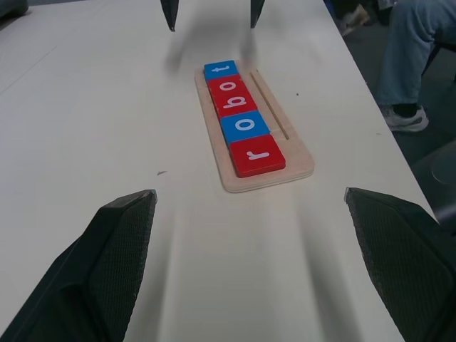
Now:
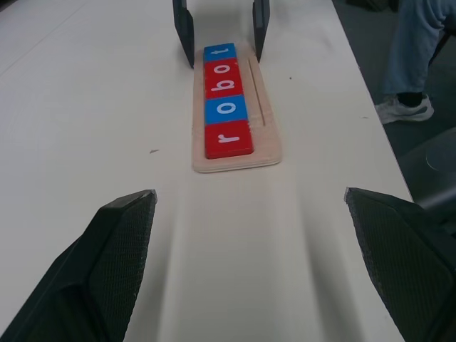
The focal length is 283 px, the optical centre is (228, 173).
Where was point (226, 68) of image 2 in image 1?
[232, 84]
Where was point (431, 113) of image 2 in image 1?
[426, 124]
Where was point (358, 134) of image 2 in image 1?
[369, 148]
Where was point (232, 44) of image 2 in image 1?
[232, 61]
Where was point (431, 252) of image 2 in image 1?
on the gripper
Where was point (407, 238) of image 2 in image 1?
on the gripper
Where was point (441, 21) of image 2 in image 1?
[431, 34]
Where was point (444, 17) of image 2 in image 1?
[433, 31]
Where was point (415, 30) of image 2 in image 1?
[407, 44]
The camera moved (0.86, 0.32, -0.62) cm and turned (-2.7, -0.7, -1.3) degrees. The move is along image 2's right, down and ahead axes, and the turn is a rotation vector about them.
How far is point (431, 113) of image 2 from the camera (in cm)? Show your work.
Match in image 1: (426, 124)
Lens distortion: small
With the camera's turn undone = (426, 124) rotated by (2.7, 0.7, 1.3) degrees = (434, 114)
Shift in x = 434 − 431 = 3 px, too small to triangulate
Depth ≈ 107.0 cm
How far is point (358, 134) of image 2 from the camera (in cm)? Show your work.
Match in image 1: (369, 148)
Lens distortion: small
With the camera's turn undone = (369, 148) rotated by (2.7, 0.7, 1.3) degrees = (375, 138)
Shift in x = 375 − 358 = 17 px
Pixels from centre = 375 − 228 = 147 px
Depth = (focal length × move right − pixels from centre × move ahead) ÷ shift = (283 × 0.86 − 147 × (-0.62)) ÷ 17 = (243.38 − (-91.14)) ÷ 17 = 334.52 ÷ 17 = 19.7 cm
